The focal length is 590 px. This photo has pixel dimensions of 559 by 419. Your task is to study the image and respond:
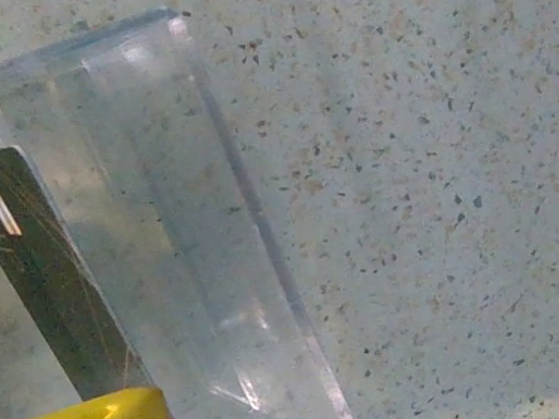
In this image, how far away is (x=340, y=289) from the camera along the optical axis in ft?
0.635

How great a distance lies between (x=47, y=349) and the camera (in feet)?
0.547

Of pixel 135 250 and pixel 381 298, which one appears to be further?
pixel 381 298

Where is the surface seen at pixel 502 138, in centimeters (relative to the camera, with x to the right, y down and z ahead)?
(8.2, -2.6, 20.5)

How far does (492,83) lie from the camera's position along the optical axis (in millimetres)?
199

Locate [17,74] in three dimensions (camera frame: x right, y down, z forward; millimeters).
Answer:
(-64, -33, 152)

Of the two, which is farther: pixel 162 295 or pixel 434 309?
pixel 434 309

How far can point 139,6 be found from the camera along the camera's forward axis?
0.522 feet

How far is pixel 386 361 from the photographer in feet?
0.673

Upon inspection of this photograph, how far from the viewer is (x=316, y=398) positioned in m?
0.198

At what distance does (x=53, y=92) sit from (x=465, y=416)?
0.600 feet

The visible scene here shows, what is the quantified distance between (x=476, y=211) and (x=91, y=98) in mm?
132

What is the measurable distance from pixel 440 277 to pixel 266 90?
92 mm

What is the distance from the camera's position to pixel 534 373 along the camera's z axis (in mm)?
231

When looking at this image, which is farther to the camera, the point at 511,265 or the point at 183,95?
the point at 511,265

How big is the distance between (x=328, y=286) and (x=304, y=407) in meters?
0.042

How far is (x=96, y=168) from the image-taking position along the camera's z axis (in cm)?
16.3

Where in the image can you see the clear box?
(198, 238)
